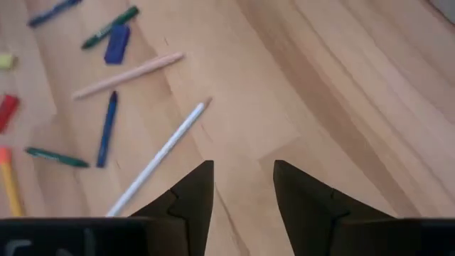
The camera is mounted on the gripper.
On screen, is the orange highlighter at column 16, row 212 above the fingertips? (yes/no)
no

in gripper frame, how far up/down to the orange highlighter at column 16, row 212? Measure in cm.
12.1 down

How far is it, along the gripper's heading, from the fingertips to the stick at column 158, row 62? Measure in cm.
17.6

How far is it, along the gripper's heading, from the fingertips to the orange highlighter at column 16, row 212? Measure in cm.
11.1

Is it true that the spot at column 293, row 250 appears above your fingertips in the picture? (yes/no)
no

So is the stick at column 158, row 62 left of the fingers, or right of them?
left

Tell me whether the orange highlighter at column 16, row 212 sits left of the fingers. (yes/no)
yes

